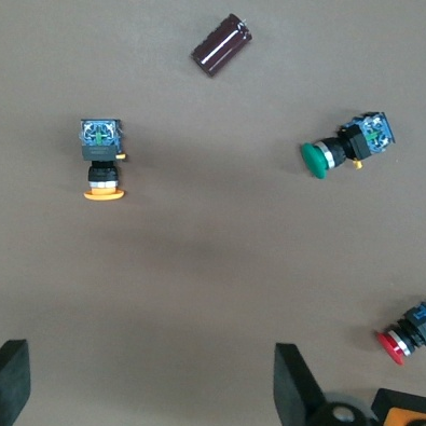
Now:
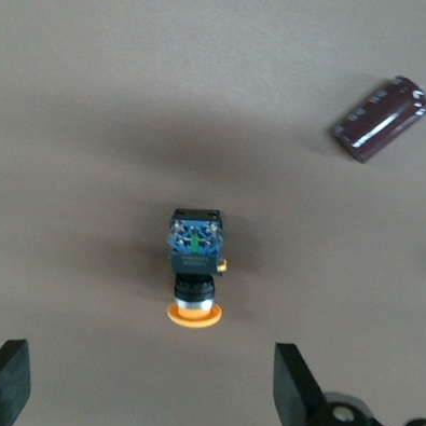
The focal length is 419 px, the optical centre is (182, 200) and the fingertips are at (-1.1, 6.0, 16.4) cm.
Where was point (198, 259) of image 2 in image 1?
[101, 149]
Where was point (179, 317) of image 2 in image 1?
[91, 194]
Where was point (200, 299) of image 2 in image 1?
[105, 179]
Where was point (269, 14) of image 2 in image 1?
out of view
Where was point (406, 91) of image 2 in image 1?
[234, 23]
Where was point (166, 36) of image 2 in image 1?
out of view
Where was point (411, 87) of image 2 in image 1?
[237, 21]
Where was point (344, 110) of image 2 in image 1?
[199, 41]
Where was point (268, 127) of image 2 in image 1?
[147, 55]
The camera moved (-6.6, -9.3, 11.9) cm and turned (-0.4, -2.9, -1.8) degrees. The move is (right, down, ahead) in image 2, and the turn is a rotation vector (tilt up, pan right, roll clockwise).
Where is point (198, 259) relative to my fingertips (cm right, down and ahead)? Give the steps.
In image 1: (101, 149)
Lens distortion: small
With the camera's turn undone = (101, 149) rotated by (0.4, 2.9, 1.8) degrees = (124, 144)
Disparity in y = 144 - 259 = -115 px
Pixels from centre = 144 - 200 = -56 px
Depth = (focal length * move down - pixels from centre * move ahead) / disparity = (419 * (-9.3) - (-56) * 11.9) / (-115) = (-3896.7 - (-666.4)) / (-115) = -3230.3 / (-115) = 28.1 cm
Right of the camera = (x - centre x) * depth / focal length = (198 - 182) * 28.1 / 419 = 1.1 cm
Down from the camera = (y - centre y) * depth / focal length = (259 - 200) * 28.1 / 419 = 4.0 cm
Offset = (right, down, depth) - fingertips = (1.1, 4.0, 28.1) - (-1.1, 6.0, 16.4) = (2.2, -2.0, 11.7) cm
Between the fingers? no
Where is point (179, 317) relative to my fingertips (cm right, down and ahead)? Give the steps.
In image 1: (91, 194)
Lens distortion: small
With the camera's turn undone = (91, 194) rotated by (0.4, 2.9, 1.8) degrees = (113, 189)
Disparity in y = 189 - 317 = -128 px
Pixels from centre = 189 - 200 = -11 px
Depth = (focal length * move down - pixels from centre * move ahead) / disparity = (419 * (-9.3) - (-11) * 11.9) / (-128) = (-3896.7 - (-130.9)) / (-128) = -3765.8 / (-128) = 29.4 cm
Right of the camera = (x - centre x) * depth / focal length = (179 - 182) * 29.4 / 419 = -0.2 cm
Down from the camera = (y - centre y) * depth / focal length = (317 - 200) * 29.4 / 419 = 8.2 cm
Offset = (right, down, depth) - fingertips = (-0.2, 8.2, 29.4) - (-1.1, 6.0, 16.4) = (0.9, 2.2, 13.0) cm
Between the fingers? no
